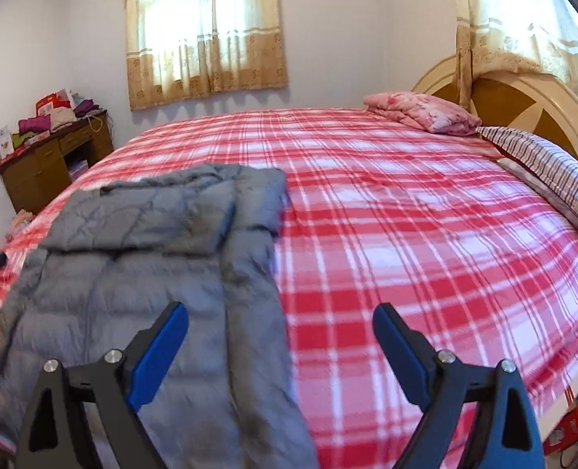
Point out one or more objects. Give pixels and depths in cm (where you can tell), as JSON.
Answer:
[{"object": "jacket", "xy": [131, 269], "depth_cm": 25.7}, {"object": "striped pillow", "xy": [550, 171]}, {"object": "folded pink blanket", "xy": [424, 112], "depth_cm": 93.1}, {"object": "cluttered wooden desk", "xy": [53, 155]}]

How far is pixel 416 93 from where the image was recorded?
1041 millimetres

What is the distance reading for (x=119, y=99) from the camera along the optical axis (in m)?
1.780

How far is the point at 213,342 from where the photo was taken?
0.669 ft

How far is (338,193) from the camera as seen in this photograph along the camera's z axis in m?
0.445

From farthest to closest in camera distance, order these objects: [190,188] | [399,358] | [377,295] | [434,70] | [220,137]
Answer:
[434,70] > [220,137] > [190,188] > [377,295] > [399,358]

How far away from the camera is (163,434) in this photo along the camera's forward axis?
0.136 m

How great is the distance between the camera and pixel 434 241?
0.322 m

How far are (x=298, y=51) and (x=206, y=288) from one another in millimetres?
2304

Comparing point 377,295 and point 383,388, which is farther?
point 377,295

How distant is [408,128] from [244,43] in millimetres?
1665

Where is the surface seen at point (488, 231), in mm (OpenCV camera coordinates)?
(347, -6, 329)

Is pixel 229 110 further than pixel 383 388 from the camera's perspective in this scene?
Yes

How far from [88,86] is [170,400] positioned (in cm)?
293.2

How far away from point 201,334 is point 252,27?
2353mm

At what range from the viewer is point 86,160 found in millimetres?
1652

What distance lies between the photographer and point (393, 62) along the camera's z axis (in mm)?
1708

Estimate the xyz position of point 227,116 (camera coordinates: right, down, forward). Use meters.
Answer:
(-0.333, -0.656, 1.246)
